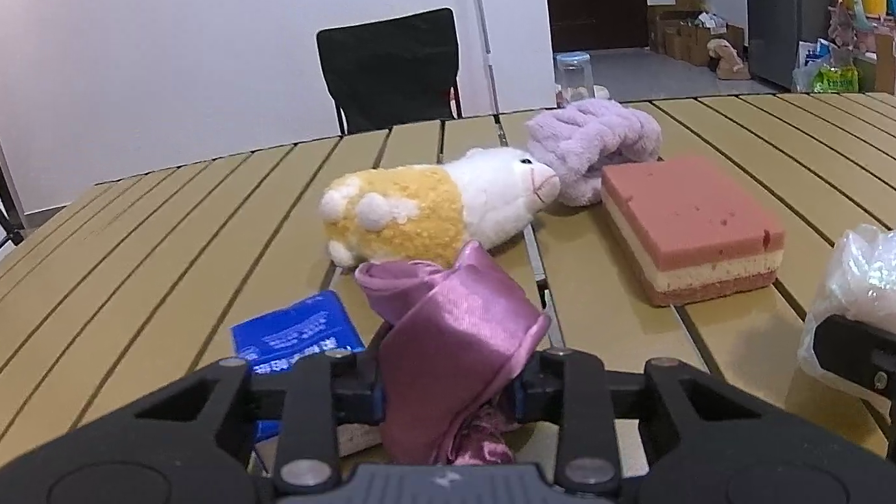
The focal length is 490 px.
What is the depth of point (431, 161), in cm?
42.5
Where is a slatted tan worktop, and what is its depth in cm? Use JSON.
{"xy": [128, 246], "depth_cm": 36.0}
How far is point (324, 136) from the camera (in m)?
1.729
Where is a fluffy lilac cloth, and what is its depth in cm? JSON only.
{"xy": [595, 149], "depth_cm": 27.3}
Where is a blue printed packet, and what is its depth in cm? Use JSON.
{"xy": [300, 331], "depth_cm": 18.7}
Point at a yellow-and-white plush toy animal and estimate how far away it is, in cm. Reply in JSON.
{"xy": [433, 207], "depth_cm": 22.9}
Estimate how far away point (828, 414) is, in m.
0.128
